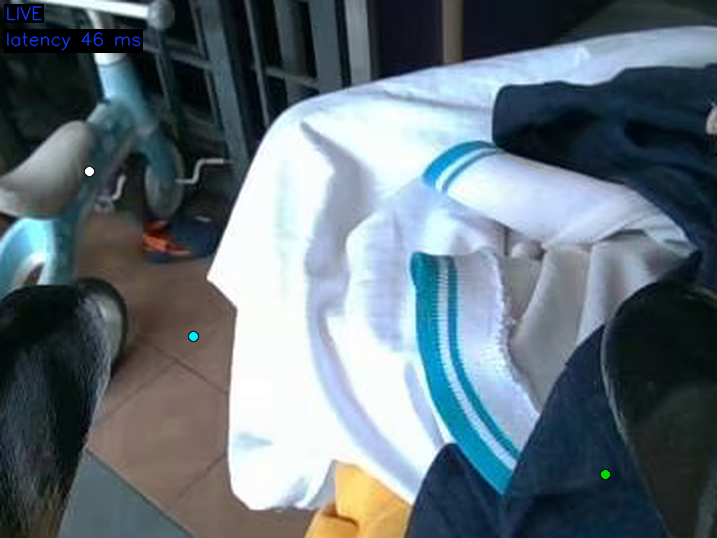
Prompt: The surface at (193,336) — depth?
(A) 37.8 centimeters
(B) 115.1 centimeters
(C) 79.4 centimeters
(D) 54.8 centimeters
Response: B

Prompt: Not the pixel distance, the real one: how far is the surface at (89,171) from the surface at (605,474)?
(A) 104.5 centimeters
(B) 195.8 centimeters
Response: A

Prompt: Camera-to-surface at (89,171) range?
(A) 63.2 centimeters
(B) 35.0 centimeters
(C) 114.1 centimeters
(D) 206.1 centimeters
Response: C

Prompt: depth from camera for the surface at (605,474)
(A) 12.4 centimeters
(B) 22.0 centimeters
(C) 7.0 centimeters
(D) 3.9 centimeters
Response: B

